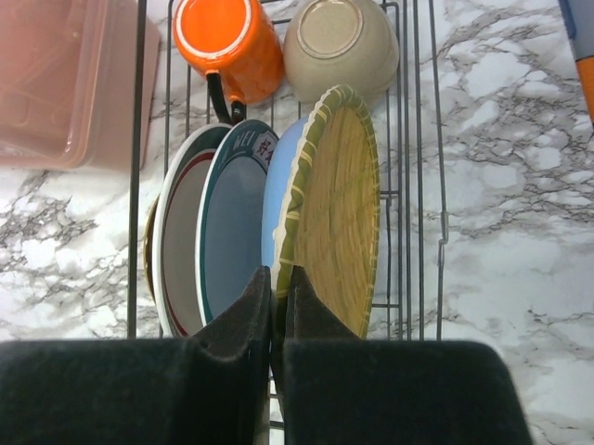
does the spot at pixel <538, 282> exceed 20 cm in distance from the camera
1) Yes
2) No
1

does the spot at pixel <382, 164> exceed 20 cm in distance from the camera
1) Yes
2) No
1

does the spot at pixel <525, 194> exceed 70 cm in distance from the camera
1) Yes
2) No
2

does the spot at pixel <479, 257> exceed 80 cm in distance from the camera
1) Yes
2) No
2

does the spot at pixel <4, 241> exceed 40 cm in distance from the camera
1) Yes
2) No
1

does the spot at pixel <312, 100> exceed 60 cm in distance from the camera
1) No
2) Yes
1

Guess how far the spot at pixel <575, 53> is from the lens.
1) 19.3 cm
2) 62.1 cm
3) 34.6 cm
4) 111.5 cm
3

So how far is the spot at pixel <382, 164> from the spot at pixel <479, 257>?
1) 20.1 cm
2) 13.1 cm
2

